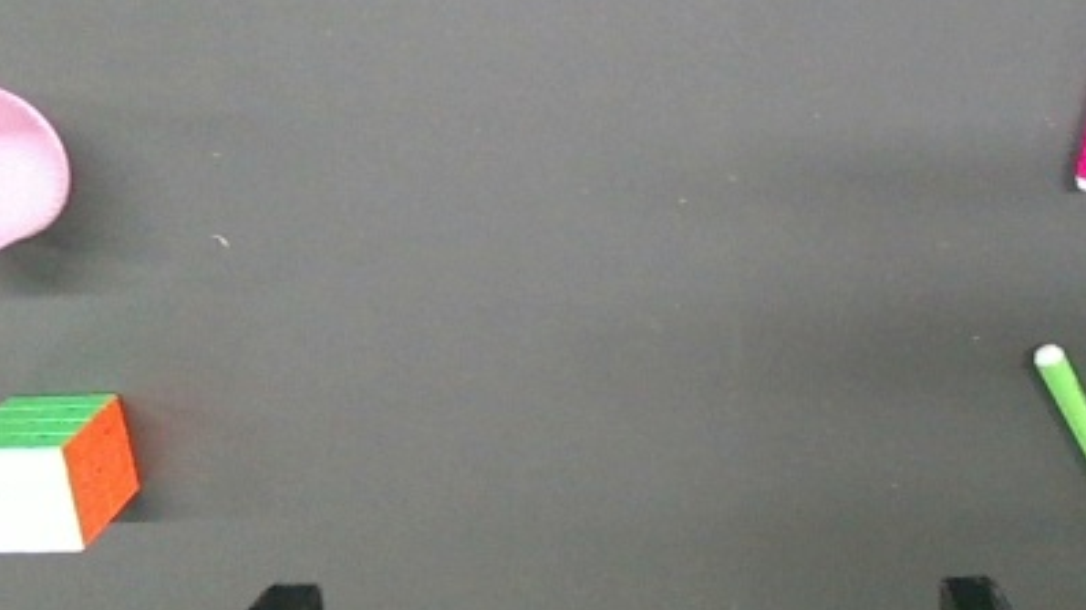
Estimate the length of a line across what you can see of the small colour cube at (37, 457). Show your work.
Physical span ≈ 8.3 cm
Edge pixels: (33, 399), (46, 554)
Apparent span = √((46 - 33)² + (554 - 399)²) = 156 px
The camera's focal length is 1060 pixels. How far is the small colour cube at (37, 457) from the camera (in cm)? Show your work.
Depth = focal length · physical span / apparent span = 1060 · 8.3 / 156 = 56.4 cm
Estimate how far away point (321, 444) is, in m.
0.587
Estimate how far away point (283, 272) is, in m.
0.554
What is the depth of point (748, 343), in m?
0.571
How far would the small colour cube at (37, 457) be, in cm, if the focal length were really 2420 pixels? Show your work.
Depth = focal length · physical span / apparent span = 2420 · 8.3 / 156 = 128.8 cm
